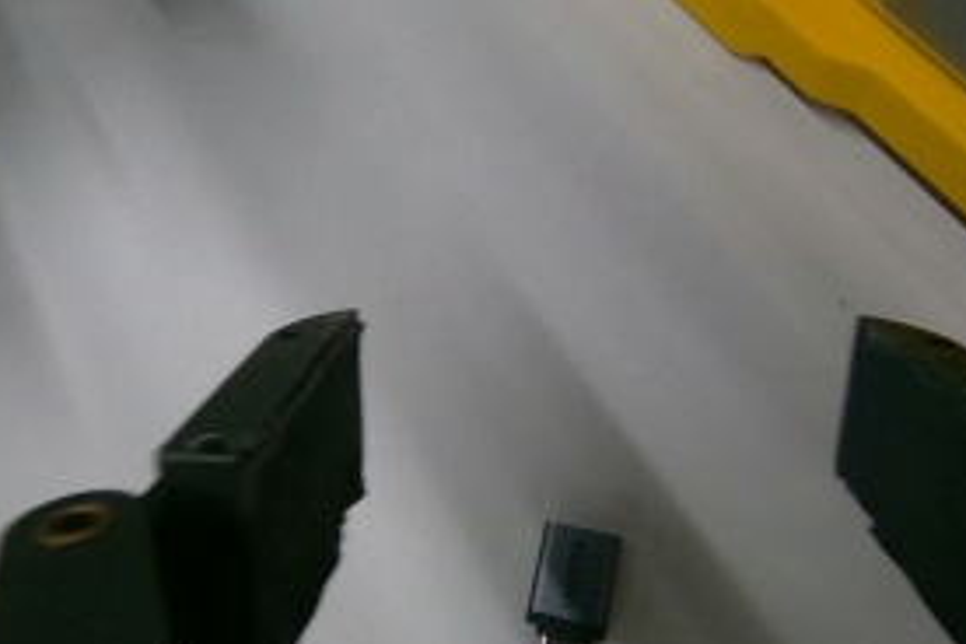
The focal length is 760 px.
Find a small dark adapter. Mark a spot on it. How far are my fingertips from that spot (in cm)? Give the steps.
Where the fingertips would meet: pixel (587, 348), depth ≈ 11.2 cm
Small dark adapter: pixel (575, 551), depth ≈ 13.9 cm
Forward = object depth - fingertip depth = 13.9 - 11.2 = 2.7 cm
Right of the fingertips ≈ 0.0 cm
Down from the fingertips ≈ 3.9 cm
Straight-line distance = √(forward² + right² + down²) = √(2.7² + 0.0² + 3.9²) = 4.7 cm
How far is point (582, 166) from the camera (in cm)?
18.2
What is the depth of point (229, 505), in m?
0.065
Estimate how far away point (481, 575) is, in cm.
14.7
